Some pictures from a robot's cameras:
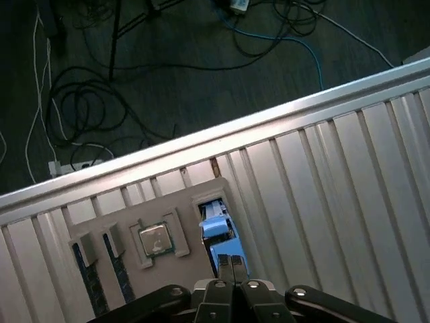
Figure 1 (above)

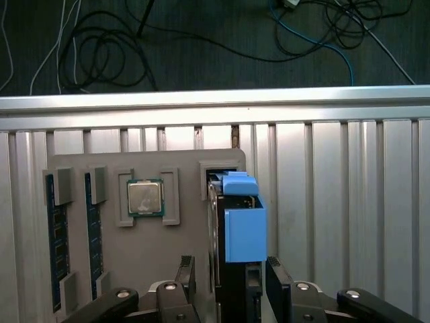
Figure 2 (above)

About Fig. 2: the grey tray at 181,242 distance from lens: 0.281 m
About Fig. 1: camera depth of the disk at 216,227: 0.175 m
